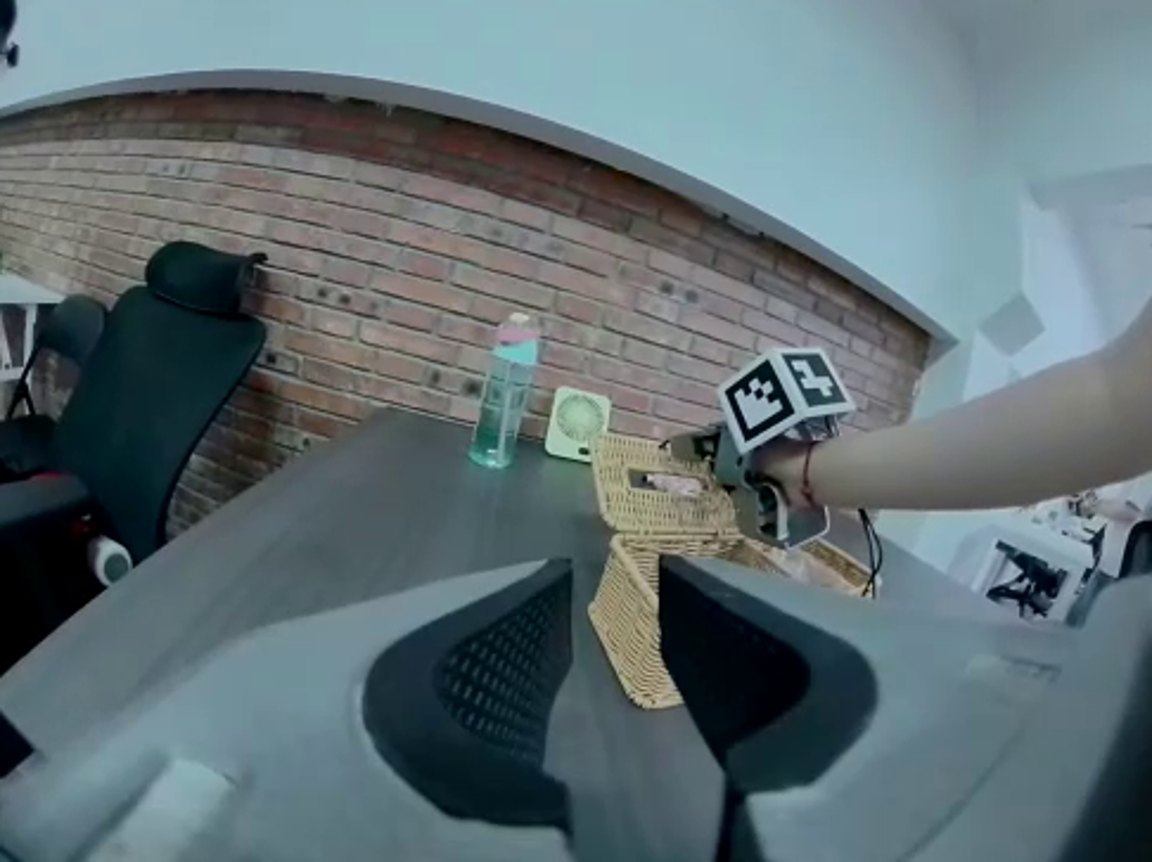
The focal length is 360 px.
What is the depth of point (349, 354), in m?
0.708
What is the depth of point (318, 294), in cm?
67.0
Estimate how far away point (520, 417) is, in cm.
64.8
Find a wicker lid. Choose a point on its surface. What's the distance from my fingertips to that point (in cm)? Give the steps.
Where the fingertips would meet: at (652, 547), depth: about 11.0 cm
Wicker lid: at (634, 507), depth: about 36.1 cm
Forward = object depth - fingertip depth = 36.1 - 11.0 = 25.1 cm
Right of the fingertips: about -0.1 cm
Down from the fingertips: about 7.7 cm
Straight-line distance = sqrt(forward^2 + right^2 + down^2) = sqrt(25.1^2 + (-0.1)^2 + 7.7^2) = 26.3 cm
